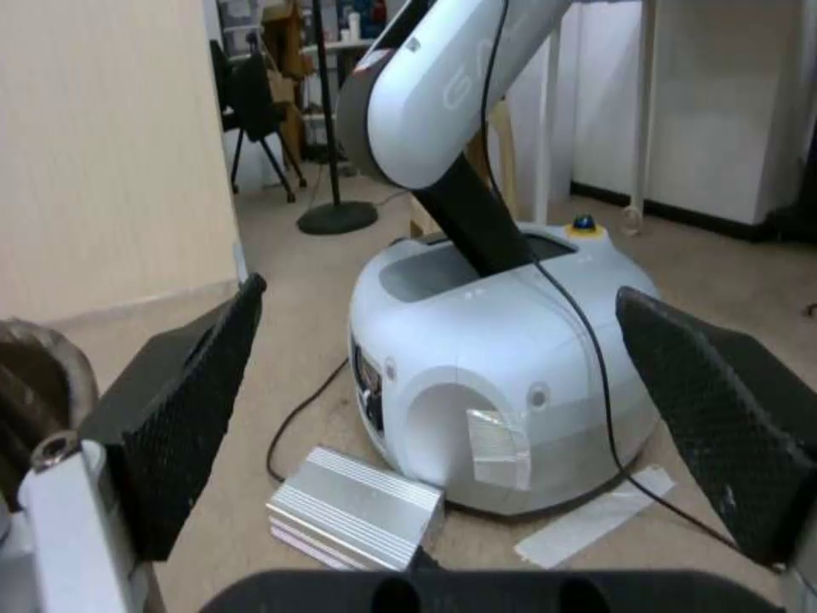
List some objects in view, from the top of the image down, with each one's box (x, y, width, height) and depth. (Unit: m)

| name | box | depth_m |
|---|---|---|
| white table | [531, 0, 127, 235] | 1.597 |
| white table | [300, 39, 75, 15] | 2.794 |
| black office chair | [210, 40, 96, 163] | 2.137 |
| cardboard box | [267, 70, 28, 33] | 3.271 |
| black round stand base | [297, 201, 81, 34] | 1.940 |
| white mobile robot base | [350, 224, 308, 291] | 0.551 |
| silver metal box | [267, 447, 176, 123] | 0.599 |
| white paper strip | [515, 466, 159, 103] | 0.573 |

